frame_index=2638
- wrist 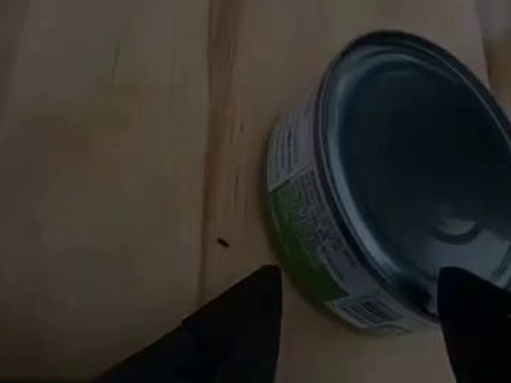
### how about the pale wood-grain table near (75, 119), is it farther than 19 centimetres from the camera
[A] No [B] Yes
A

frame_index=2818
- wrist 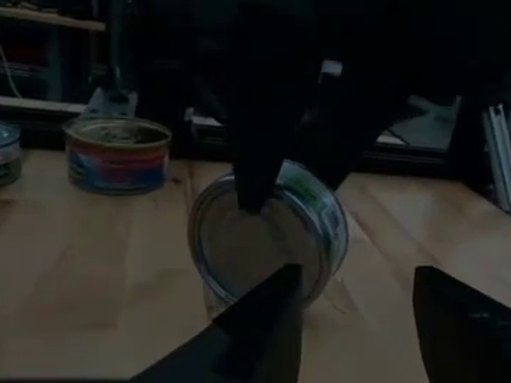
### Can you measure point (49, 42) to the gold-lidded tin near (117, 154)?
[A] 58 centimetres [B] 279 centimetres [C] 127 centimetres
B

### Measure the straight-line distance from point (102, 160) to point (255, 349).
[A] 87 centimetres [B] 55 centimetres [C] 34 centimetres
C

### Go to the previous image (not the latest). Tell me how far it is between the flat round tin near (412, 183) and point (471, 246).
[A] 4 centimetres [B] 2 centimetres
B

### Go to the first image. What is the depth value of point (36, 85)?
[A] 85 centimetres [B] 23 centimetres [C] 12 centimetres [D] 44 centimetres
C

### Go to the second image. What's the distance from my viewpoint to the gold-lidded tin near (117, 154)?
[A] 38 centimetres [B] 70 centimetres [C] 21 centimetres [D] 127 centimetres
A

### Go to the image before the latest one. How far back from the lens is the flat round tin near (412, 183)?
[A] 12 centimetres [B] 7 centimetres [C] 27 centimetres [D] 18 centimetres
A

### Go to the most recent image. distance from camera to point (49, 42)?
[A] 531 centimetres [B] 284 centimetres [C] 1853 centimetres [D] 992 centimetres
B

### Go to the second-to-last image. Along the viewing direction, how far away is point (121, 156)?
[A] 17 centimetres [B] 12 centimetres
B

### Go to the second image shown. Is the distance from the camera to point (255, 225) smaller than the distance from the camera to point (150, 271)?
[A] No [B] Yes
B

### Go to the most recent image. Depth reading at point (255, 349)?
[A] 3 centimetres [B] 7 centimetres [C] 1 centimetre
B

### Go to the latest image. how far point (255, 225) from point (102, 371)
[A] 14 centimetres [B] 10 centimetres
B

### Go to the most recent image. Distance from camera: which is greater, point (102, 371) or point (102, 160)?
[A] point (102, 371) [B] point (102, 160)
B

